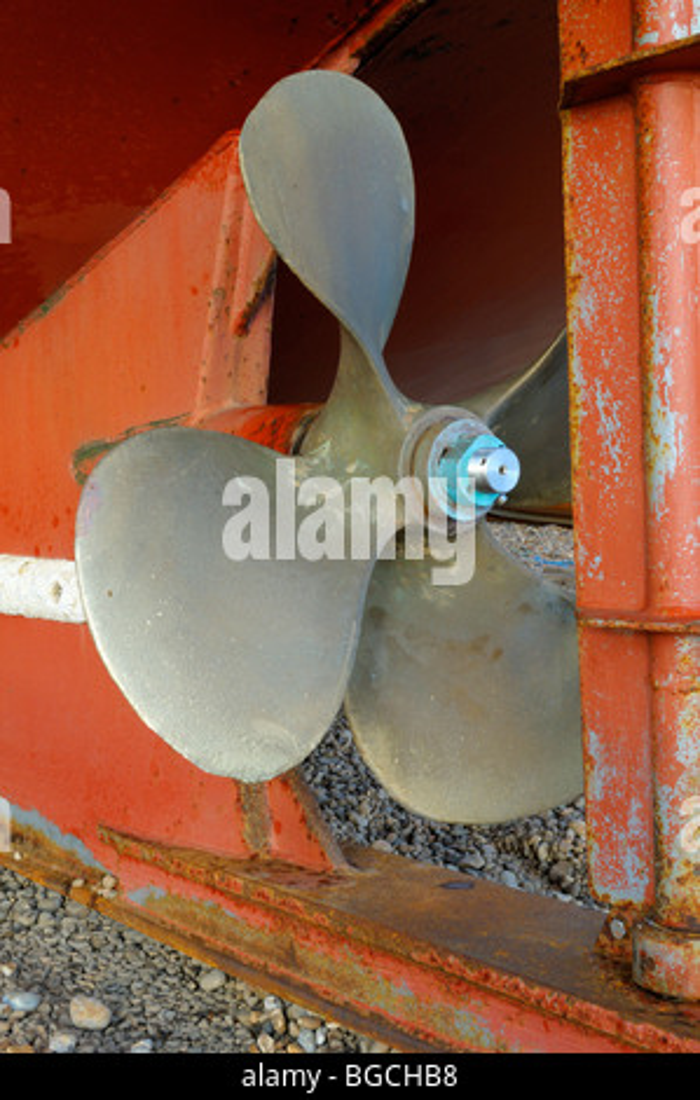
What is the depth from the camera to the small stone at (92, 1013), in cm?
180.4
